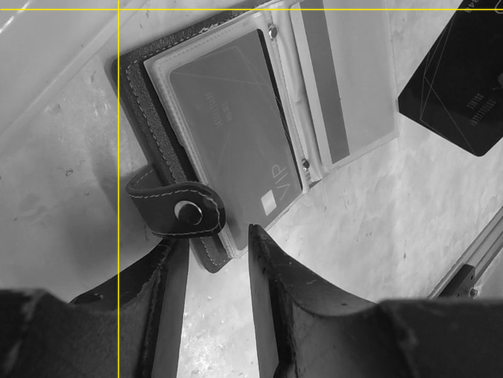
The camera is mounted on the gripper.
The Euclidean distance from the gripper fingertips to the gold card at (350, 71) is 117 millimetres.
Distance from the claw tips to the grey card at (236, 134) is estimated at 44 millimetres.
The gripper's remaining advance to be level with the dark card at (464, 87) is 69 millimetres.
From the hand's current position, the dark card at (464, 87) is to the right.
